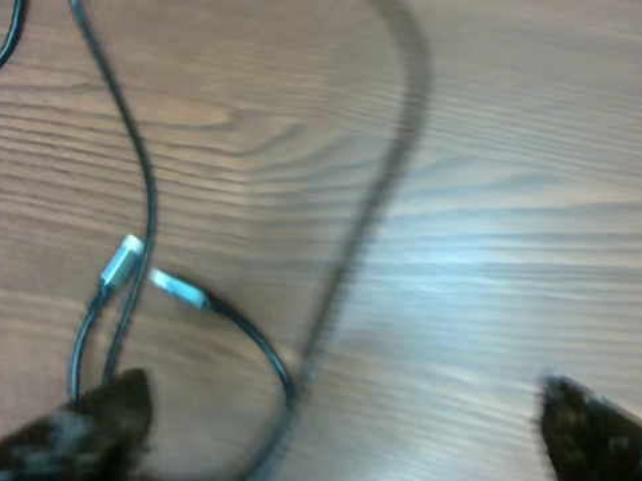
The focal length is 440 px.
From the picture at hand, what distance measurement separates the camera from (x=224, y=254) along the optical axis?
0.246 m

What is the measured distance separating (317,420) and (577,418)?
0.579ft

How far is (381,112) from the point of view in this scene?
25.4cm

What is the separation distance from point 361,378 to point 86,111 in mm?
219

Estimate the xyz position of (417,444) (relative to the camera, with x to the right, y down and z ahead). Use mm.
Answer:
(52, 110, 229)

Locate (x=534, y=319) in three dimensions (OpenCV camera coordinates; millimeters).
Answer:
(120, 45, 236)

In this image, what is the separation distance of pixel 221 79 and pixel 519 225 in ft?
0.636

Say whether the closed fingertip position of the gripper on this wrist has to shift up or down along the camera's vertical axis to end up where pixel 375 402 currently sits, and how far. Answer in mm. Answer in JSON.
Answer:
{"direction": "down", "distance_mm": 54}

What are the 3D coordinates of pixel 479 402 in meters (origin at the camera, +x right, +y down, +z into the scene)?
(0.087, 0.089, 0.231)

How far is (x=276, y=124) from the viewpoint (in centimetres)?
25.5

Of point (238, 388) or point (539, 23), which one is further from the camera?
point (539, 23)

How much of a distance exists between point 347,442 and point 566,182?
0.194 meters

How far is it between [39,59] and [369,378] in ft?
0.871

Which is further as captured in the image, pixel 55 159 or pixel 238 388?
pixel 55 159

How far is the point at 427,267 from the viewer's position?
241mm

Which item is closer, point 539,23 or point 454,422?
point 454,422

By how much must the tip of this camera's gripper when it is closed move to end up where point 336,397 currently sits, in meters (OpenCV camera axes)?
(0.003, 0.051, 0.139)

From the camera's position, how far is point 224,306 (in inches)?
9.45

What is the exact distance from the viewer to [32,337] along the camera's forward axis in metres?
0.243

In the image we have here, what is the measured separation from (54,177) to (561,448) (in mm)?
274

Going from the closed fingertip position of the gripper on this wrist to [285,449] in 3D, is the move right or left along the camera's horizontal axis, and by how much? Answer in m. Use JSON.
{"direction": "left", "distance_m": 0.024}

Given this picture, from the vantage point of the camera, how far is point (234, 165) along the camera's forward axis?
25.3 cm

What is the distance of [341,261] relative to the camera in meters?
0.243

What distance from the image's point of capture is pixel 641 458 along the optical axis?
59mm

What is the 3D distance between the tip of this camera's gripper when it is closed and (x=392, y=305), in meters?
0.148
